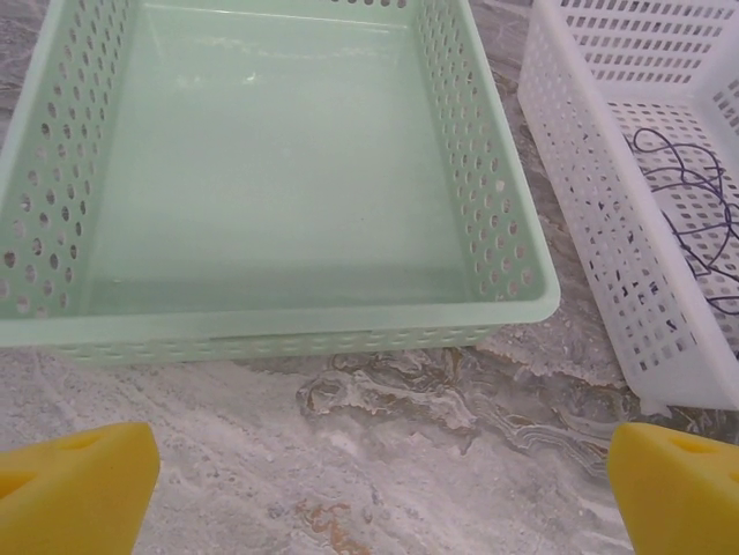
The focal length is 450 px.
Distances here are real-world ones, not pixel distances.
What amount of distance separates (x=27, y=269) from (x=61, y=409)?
0.252 feet

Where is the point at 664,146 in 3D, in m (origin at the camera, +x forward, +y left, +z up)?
(0.396, -0.256, 0.116)

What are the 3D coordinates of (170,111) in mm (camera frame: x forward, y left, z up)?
(328, 149, 121)

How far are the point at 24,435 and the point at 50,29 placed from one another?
21.4 cm

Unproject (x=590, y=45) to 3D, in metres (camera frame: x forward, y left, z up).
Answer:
(0.390, -0.187, 0.202)

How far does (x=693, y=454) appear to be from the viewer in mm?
75

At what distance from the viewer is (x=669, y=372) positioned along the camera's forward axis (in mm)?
233

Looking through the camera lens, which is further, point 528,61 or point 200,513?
point 528,61

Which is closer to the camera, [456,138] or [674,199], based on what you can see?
[456,138]

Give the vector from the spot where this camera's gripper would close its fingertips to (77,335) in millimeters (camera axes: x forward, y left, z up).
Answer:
(81, 117, 13)

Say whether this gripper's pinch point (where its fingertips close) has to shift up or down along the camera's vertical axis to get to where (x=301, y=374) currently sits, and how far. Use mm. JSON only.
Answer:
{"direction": "down", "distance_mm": 20}

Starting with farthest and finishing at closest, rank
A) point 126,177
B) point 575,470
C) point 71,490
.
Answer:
1. point 126,177
2. point 575,470
3. point 71,490

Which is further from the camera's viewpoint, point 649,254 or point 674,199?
point 674,199

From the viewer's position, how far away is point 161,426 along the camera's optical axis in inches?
9.37

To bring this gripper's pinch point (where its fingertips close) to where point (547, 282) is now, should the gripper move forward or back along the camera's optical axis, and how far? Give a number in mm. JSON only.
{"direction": "forward", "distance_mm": 125}

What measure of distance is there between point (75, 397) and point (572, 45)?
1.136ft

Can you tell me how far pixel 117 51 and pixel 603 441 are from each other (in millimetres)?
419

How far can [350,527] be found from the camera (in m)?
0.231

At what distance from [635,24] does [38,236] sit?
465 millimetres

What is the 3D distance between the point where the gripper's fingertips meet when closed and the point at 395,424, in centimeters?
17.2

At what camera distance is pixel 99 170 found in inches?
11.16

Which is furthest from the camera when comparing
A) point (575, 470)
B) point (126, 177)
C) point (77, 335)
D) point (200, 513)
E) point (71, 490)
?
point (126, 177)

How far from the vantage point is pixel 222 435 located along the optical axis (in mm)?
240

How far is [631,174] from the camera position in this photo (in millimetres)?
229

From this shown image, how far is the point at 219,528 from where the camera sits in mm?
221

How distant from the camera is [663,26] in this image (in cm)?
38.5

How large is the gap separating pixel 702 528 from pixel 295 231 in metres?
0.263
